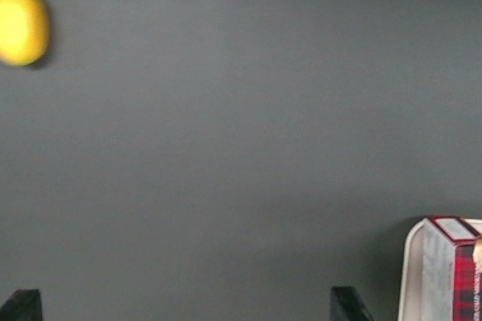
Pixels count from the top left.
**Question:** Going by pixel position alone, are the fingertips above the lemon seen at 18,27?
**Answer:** No

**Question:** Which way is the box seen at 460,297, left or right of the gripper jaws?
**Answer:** Right

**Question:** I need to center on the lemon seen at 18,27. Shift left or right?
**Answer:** Left

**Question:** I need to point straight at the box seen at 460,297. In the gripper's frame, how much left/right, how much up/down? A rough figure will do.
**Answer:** Right by 23 centimeters; down by 14 centimeters

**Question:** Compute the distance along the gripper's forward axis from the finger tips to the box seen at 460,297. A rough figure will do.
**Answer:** 25 centimeters

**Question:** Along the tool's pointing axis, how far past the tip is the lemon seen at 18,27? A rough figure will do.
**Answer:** 37 centimeters

